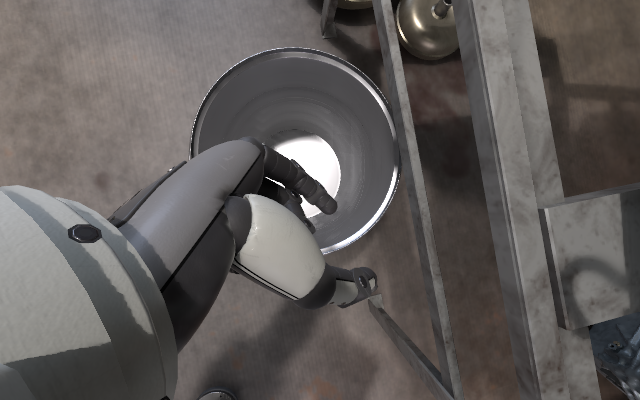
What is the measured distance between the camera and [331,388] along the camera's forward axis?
0.600 meters

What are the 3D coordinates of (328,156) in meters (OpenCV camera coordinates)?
(0.020, -0.100, 0.605)

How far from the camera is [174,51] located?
1.884ft

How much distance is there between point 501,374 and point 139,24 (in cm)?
116.9

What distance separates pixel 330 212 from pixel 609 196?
18.6cm

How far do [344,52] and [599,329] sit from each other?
3.055 feet

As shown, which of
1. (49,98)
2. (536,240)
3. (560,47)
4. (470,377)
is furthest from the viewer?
(560,47)

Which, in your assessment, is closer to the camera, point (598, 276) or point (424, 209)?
point (598, 276)

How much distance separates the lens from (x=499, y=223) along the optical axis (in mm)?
176

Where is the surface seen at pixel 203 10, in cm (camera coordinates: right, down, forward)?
(-25.9, -42.1, 58.3)

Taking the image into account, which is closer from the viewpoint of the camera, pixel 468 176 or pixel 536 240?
pixel 536 240

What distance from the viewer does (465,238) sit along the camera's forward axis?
25.37 inches

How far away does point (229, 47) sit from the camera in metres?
0.588

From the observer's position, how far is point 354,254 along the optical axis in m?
0.612

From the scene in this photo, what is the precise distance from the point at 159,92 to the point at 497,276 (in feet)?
2.950

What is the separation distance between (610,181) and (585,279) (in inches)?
31.52

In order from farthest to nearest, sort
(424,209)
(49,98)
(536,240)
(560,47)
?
(560,47)
(49,98)
(424,209)
(536,240)

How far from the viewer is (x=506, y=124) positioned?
0.166 metres

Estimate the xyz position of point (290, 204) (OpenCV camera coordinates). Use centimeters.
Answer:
(-1.6, 0.2, 14.6)

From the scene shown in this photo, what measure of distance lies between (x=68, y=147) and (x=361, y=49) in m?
0.674

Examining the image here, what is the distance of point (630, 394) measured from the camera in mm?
558

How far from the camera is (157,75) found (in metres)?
0.569

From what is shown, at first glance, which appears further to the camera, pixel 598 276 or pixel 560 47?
pixel 560 47
